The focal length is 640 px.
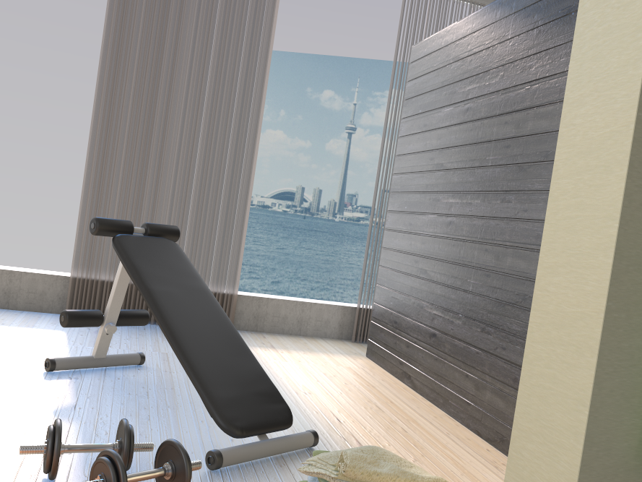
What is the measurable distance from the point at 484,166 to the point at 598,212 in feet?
7.15

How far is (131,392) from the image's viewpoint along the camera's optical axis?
2868mm

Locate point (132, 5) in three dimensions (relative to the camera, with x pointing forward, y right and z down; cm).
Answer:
(427, -124, -156)

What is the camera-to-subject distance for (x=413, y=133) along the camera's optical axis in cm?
412

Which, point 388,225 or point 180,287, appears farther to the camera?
point 388,225

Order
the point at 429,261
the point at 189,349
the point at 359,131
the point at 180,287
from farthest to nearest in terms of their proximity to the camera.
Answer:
the point at 359,131 → the point at 429,261 → the point at 180,287 → the point at 189,349

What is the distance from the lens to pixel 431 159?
3.81 meters

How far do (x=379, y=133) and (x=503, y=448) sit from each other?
31864 mm

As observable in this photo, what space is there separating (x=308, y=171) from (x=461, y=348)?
105 ft

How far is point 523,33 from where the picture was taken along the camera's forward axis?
303cm

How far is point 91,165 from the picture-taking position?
4299mm

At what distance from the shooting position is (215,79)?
14.7 ft

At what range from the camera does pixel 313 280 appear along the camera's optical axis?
114ft

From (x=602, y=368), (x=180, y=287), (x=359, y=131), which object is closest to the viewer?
(x=602, y=368)

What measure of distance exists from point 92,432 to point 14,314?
7.05 ft

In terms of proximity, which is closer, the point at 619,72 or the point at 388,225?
the point at 619,72

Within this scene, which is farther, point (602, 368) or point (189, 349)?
point (189, 349)

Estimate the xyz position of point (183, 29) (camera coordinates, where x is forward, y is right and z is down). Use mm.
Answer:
(4374, -930, -1431)

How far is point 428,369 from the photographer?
3486 millimetres

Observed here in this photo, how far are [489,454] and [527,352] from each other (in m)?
1.66

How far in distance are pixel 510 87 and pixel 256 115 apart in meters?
2.03

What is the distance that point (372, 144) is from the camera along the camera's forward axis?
33.9 m

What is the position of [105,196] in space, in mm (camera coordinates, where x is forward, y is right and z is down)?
(4305, -1434, -294)
